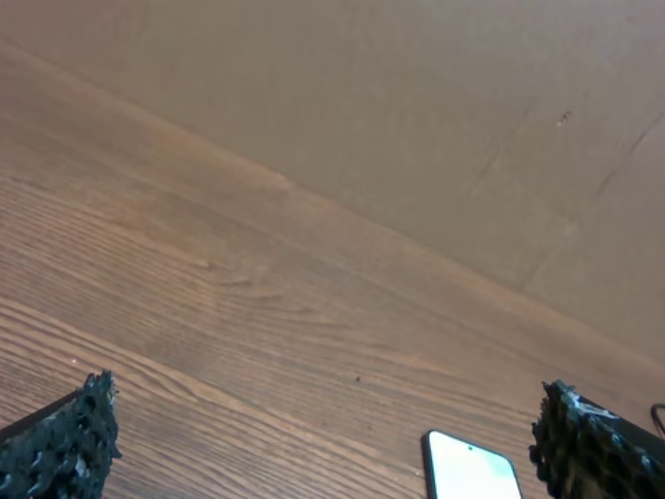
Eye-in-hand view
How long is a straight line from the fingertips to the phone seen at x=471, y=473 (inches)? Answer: I estimate 10.9 inches.
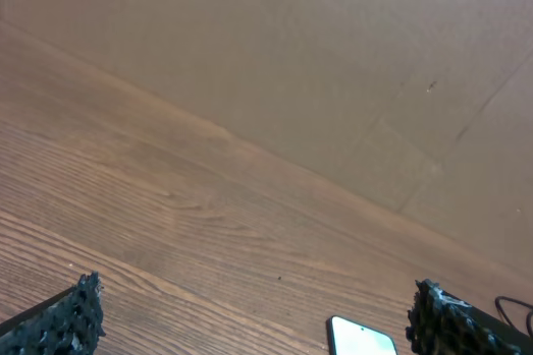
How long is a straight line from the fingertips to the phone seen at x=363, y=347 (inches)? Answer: I estimate 10.9 inches.
